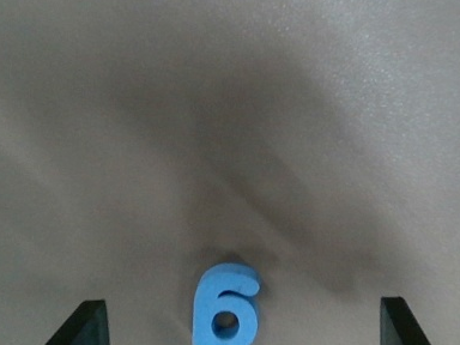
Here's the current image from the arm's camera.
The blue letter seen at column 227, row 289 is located 0.9 centimetres from the end effector's fingertips.
